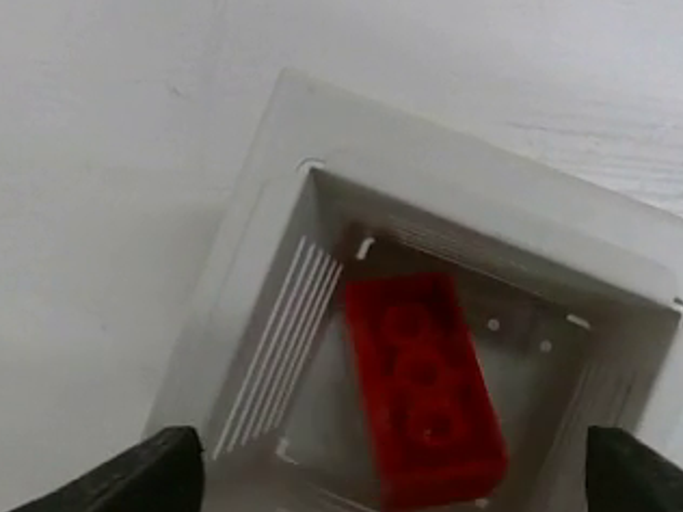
Q1. Does the red lego measure less than 6.6 cm from side to side?
1. No
2. Yes
A1. 2. Yes

Q2. How long is the red lego from one end to the other?
1. 10.8 cm
2. 2.0 cm
3. 3.5 cm
4. 6.2 cm
A2. 4. 6.2 cm

Q3. Camera distance of the red lego?
1. 21.3 cm
2. 42.7 cm
A3. 1. 21.3 cm

